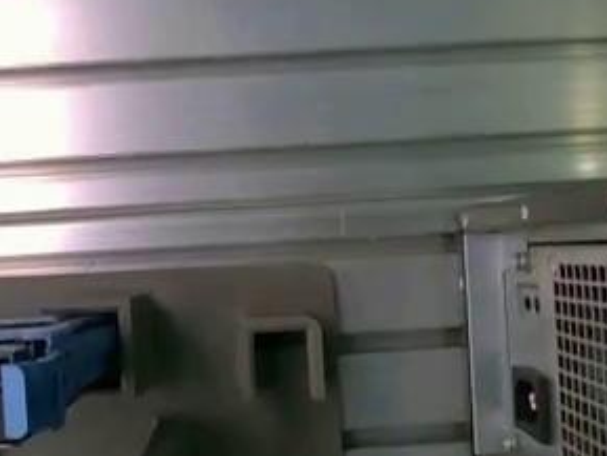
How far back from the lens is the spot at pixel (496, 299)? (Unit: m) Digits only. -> 0.341
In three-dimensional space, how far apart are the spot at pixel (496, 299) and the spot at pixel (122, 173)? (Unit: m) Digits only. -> 0.162
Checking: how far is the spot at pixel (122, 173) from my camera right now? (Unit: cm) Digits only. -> 34.6
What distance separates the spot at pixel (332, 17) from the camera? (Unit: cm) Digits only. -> 35.3
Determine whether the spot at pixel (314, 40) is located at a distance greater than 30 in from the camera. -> No.
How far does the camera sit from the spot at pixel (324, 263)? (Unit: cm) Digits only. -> 35.0
